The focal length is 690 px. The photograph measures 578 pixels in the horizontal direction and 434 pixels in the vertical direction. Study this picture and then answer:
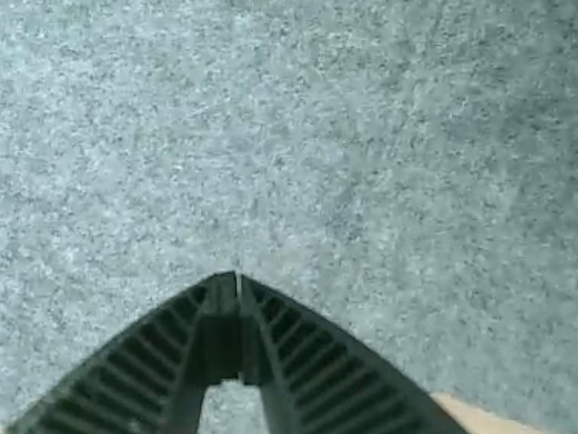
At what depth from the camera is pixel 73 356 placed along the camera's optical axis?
287 millimetres

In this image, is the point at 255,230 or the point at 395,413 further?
the point at 255,230

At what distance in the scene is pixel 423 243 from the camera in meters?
0.25

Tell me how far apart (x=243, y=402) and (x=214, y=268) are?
5.3cm

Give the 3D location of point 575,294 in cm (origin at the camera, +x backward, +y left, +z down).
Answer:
(-24.2, -9.8, 2.6)

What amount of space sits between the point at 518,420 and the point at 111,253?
0.536 feet

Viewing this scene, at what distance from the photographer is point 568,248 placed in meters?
0.24

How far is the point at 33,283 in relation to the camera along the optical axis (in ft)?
0.93

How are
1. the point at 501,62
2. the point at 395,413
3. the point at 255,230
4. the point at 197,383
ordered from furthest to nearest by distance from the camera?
1. the point at 255,230
2. the point at 501,62
3. the point at 197,383
4. the point at 395,413

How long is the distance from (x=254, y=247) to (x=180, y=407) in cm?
16.0

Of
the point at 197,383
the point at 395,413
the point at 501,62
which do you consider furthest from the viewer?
the point at 501,62

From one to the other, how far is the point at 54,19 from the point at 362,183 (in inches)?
5.30

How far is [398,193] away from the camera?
0.25m

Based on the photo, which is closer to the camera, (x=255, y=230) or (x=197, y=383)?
(x=197, y=383)

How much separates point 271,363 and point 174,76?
0.17 metres

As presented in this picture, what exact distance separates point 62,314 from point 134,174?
66 millimetres

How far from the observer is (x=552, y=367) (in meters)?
0.25

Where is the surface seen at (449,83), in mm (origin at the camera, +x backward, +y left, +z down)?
(-240, -56, -46)

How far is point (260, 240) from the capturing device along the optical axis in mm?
262

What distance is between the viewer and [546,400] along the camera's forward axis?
0.25m

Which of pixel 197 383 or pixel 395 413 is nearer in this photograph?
pixel 395 413

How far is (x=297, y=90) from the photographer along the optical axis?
0.25 m

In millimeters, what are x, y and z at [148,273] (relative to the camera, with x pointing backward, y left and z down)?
(-273, 55, 22)
